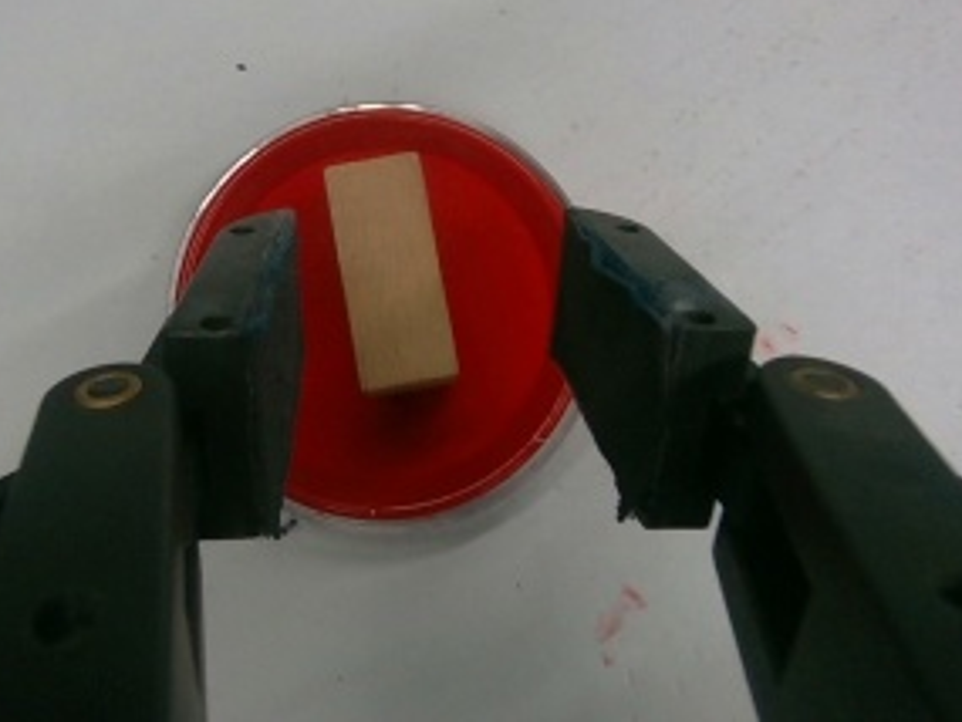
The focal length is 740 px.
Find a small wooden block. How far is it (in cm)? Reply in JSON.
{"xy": [393, 271], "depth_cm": 12.2}
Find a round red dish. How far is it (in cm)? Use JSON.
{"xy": [494, 332], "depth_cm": 13.5}
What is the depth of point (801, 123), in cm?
15.0
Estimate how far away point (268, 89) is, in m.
0.156
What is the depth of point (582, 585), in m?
0.139
